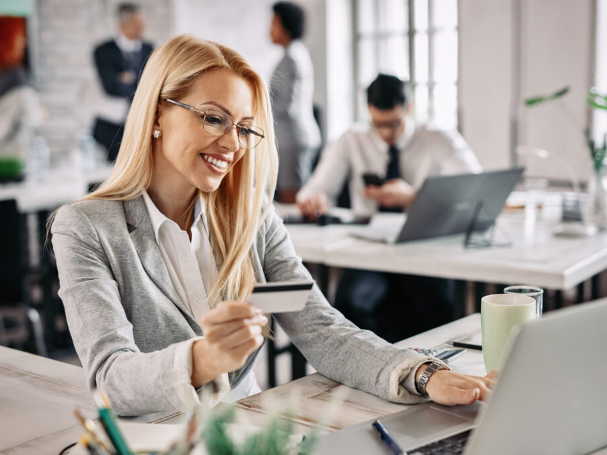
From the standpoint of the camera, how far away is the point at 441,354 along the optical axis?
1.31 metres

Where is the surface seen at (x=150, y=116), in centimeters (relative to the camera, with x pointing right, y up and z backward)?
(-28, 20, -133)

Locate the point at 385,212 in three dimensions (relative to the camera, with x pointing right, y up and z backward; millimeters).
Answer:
(356, 64, -3206)

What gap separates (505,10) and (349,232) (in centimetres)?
265

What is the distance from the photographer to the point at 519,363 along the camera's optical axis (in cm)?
71

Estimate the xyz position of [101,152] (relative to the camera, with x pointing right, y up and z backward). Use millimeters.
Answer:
(-1470, 543, -5337)

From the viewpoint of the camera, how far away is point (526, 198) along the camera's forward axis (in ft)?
9.45

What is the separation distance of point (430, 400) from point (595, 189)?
1.72m

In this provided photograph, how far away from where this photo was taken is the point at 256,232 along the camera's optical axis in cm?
142

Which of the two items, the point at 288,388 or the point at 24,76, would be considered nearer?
the point at 288,388

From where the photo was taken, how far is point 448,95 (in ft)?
17.5

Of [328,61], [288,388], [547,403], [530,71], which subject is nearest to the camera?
[547,403]

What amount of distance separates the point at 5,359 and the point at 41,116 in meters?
4.13

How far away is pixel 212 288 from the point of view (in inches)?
53.8

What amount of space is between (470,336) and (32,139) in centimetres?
436

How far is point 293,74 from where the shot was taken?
4.44 meters

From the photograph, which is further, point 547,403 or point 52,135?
point 52,135

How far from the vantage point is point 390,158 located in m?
3.27

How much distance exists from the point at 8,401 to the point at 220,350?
41 cm

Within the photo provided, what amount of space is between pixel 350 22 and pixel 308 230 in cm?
356

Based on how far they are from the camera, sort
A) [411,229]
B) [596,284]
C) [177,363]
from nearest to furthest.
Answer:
[177,363], [411,229], [596,284]

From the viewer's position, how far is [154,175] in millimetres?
1397
